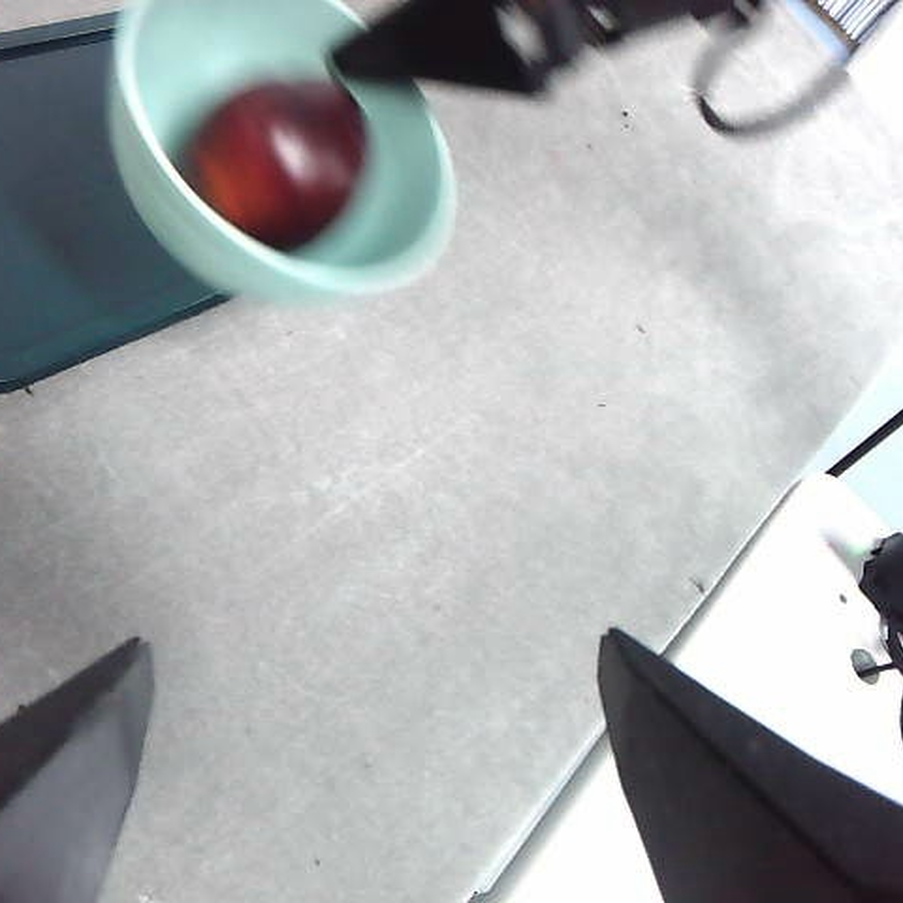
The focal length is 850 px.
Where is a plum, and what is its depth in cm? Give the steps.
Location: (285, 153)
Opposite edges: (228, 98), (341, 211)
Size in pixels = √((341 - 228)² + (211 - 98)²) = 160 px
True size ≈ 5.9 cm
Distance from the camera = focal length × true size / size in pixels = 850 × 5.9 / 160 = 31.3 cm
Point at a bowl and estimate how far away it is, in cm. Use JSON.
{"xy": [384, 245], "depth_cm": 33.5}
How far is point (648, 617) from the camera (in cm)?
41.7
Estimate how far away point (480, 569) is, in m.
0.389
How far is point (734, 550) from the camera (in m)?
0.464
